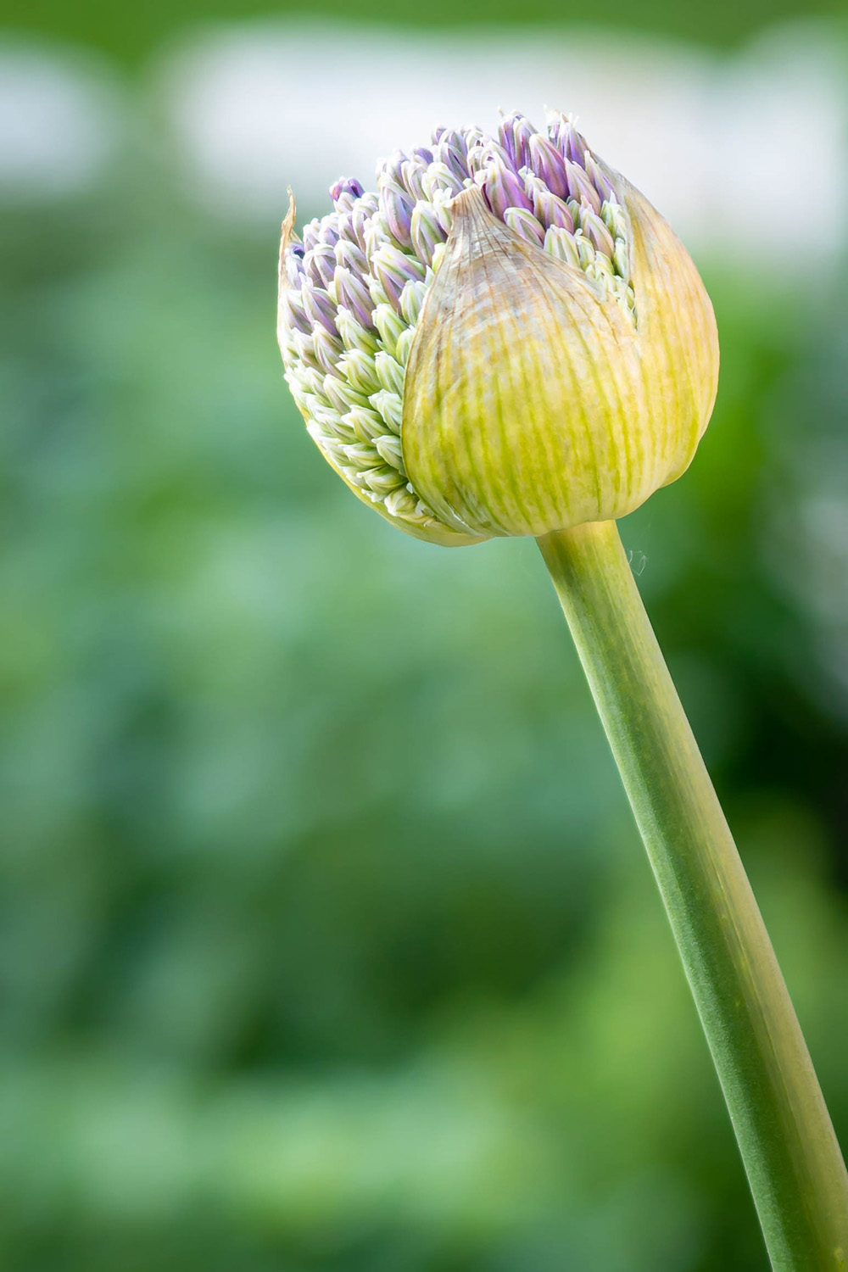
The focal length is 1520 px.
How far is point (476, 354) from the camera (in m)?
0.152
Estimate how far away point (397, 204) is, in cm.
16.0
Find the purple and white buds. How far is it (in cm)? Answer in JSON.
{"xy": [401, 272], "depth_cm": 15.9}
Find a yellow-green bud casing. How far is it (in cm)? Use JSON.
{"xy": [553, 378], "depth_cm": 15.1}
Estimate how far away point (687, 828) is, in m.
0.153
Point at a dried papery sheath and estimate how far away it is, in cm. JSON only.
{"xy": [496, 337], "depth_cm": 15.2}
